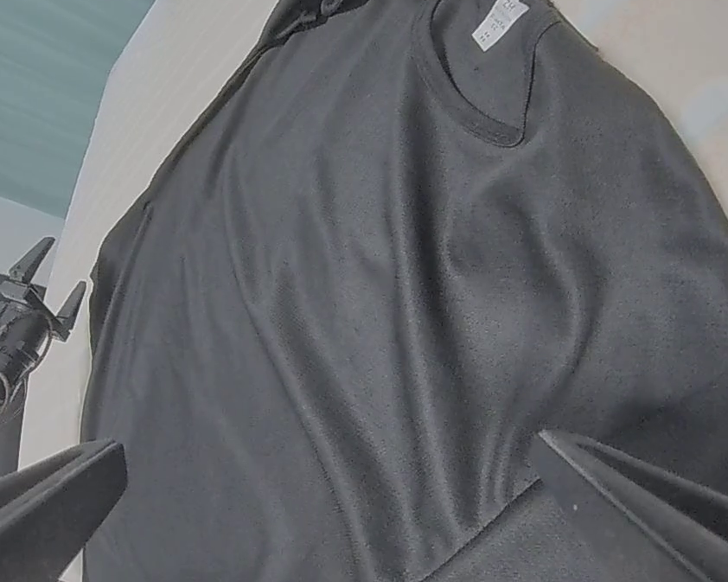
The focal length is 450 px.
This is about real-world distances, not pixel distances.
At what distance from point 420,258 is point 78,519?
156 millimetres

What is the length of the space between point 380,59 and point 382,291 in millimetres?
144

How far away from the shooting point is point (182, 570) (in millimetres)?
265

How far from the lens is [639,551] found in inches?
2.52

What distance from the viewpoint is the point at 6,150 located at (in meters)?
1.754

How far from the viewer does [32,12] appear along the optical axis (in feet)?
3.991

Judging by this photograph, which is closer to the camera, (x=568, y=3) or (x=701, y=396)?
(x=701, y=396)

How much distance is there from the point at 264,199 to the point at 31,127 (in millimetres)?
2159

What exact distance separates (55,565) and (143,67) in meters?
1.019

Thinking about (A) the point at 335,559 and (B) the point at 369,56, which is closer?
(A) the point at 335,559

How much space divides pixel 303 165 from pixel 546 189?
0.558ft

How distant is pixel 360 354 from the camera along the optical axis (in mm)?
206

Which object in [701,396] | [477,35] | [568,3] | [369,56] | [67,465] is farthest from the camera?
[369,56]

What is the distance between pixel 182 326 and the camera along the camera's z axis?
34.1 centimetres

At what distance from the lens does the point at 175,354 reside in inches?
13.19

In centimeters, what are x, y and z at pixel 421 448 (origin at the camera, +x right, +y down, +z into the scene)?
(2.3, 6.1, 17.2)

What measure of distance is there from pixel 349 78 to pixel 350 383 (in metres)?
0.187

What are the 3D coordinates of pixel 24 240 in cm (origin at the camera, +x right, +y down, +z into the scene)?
(-190.4, -22.9, 208.5)

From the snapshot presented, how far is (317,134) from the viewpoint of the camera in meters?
0.275

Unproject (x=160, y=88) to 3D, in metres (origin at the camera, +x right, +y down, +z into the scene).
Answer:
(-0.330, -0.323, 0.630)

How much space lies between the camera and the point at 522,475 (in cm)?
14.5

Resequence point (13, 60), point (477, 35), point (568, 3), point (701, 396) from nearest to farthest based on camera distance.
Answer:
1. point (701, 396)
2. point (568, 3)
3. point (477, 35)
4. point (13, 60)

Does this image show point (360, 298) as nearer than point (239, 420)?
Yes
